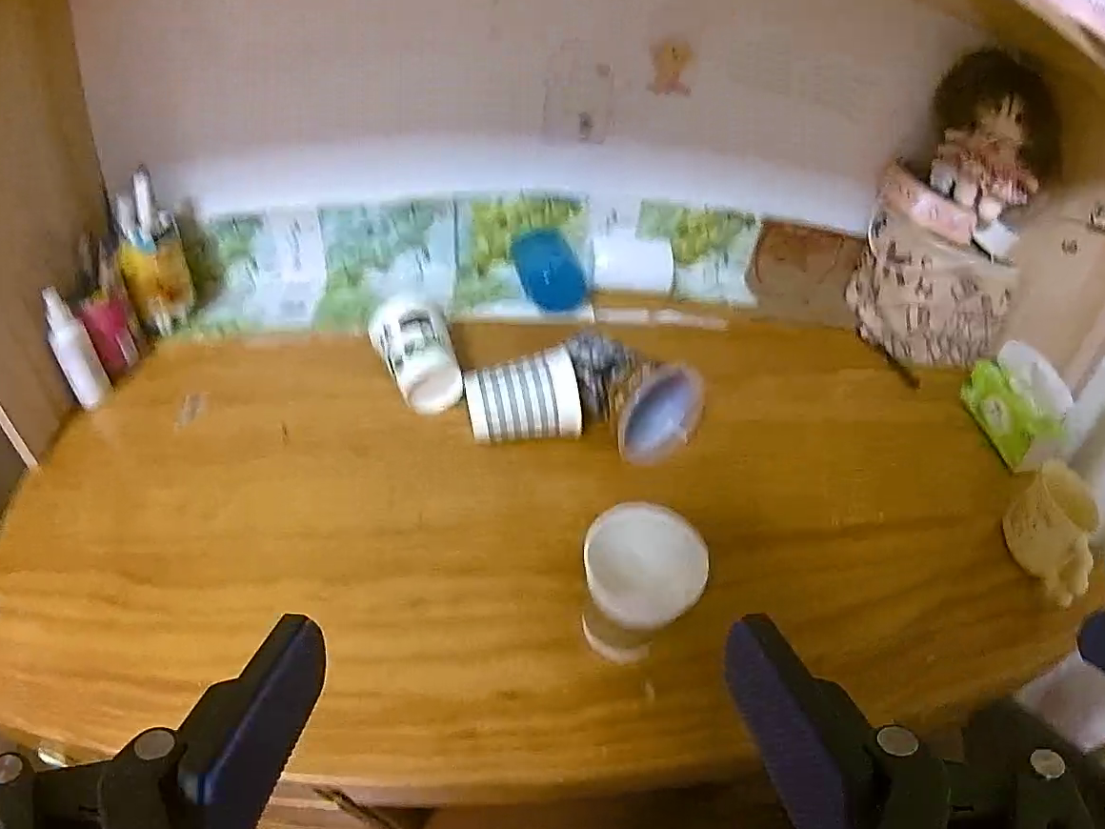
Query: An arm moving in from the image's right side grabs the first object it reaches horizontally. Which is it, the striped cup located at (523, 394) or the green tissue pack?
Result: the green tissue pack
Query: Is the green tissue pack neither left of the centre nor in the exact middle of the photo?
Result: yes
